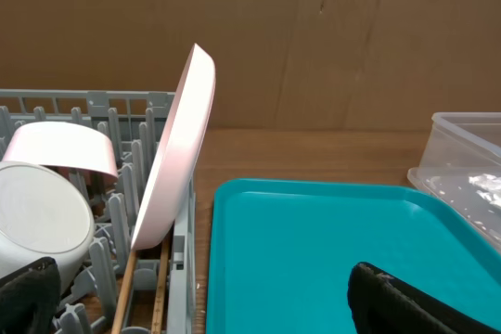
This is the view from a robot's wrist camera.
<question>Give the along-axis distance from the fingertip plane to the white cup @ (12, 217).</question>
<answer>9.4 cm</answer>
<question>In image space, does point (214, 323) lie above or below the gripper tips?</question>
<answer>below</answer>
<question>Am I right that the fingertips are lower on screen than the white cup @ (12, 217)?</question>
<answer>yes</answer>
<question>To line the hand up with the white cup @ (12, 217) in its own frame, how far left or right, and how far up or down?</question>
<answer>left by 12.9 cm, down by 4.5 cm</answer>
